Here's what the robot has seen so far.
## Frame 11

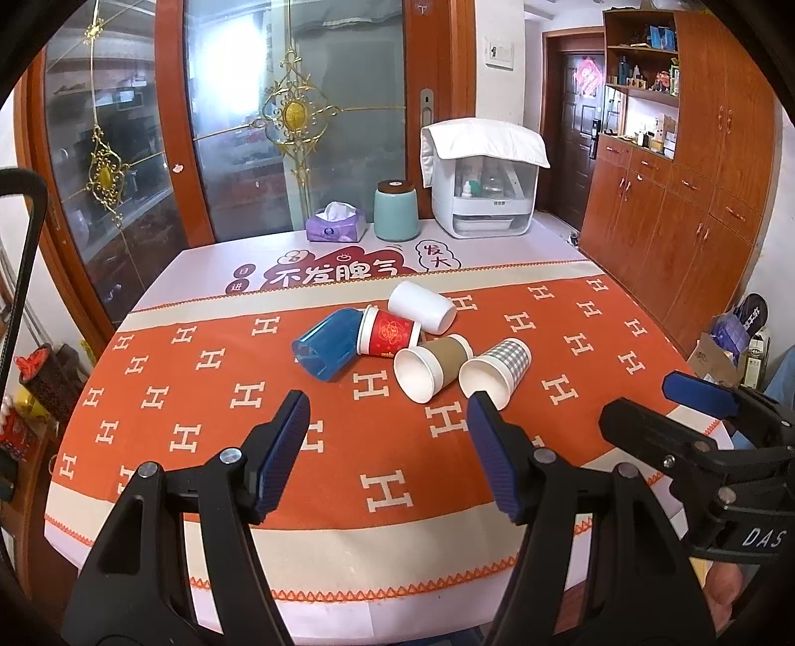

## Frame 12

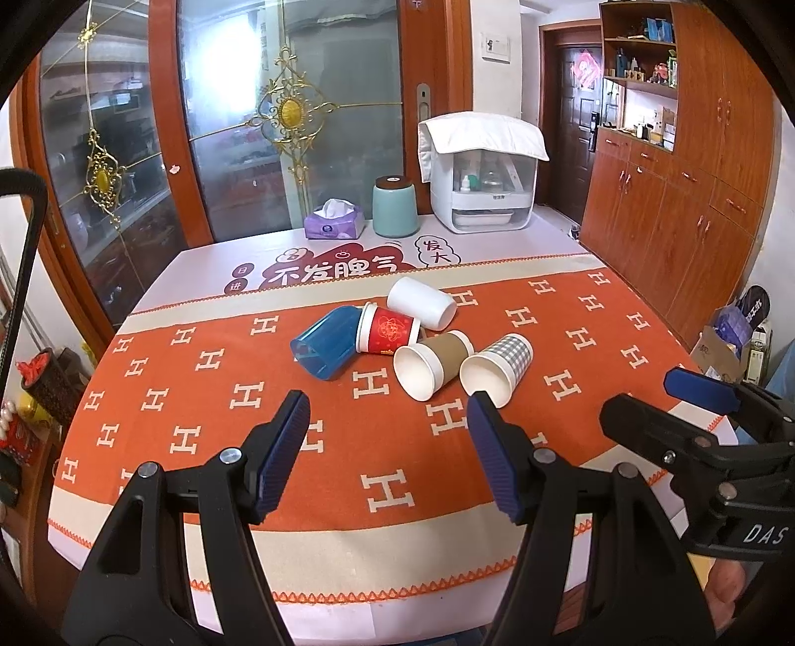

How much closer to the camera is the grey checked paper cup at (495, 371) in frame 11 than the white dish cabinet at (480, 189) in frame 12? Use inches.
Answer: 13.2
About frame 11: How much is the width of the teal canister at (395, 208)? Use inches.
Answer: 4.2
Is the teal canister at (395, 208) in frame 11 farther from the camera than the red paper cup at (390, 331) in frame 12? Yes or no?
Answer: Yes
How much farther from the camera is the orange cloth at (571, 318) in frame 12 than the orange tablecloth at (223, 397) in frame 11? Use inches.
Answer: 4.1
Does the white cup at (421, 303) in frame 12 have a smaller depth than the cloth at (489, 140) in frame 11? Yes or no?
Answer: Yes
